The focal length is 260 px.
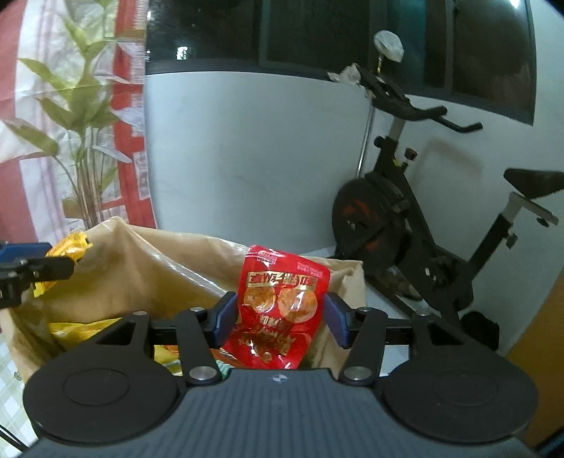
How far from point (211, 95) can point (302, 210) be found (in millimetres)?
734

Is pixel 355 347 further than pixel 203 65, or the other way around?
pixel 203 65

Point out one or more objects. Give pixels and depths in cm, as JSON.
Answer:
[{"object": "red pouch", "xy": [282, 310], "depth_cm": 13.4}]

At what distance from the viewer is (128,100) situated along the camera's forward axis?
545 millimetres

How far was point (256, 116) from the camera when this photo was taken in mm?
1055

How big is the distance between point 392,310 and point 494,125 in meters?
0.97

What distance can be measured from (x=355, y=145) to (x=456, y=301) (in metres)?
0.96

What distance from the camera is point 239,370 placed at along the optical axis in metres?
0.06

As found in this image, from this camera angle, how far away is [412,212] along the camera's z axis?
961 millimetres

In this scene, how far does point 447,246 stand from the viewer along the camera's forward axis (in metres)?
1.06

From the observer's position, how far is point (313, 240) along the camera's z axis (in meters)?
1.50

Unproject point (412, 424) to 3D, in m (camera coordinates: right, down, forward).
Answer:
(0.026, 0.037, 0.036)

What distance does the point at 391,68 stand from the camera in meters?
1.21

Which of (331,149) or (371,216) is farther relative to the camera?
(331,149)

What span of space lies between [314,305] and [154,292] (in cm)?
22.8

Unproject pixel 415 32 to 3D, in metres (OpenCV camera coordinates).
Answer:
(0.810, -1.196, 1.072)

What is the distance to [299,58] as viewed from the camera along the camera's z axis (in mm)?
1138
